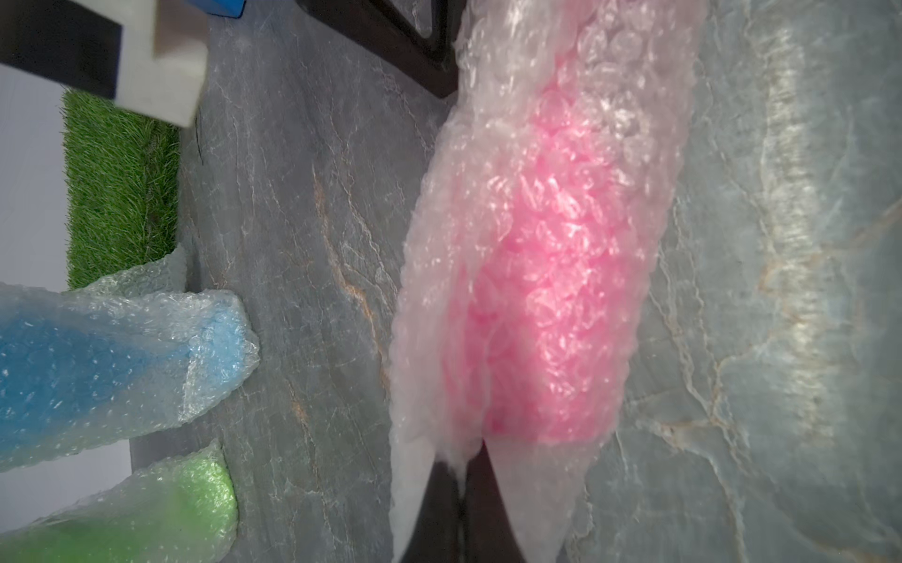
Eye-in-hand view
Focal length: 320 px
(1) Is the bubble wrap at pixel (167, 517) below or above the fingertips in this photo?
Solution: below
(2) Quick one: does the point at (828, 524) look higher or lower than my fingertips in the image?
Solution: lower
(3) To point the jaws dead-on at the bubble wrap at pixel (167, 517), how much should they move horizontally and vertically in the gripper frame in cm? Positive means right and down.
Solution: -24, 20
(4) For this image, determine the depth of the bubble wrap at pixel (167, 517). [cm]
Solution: 26
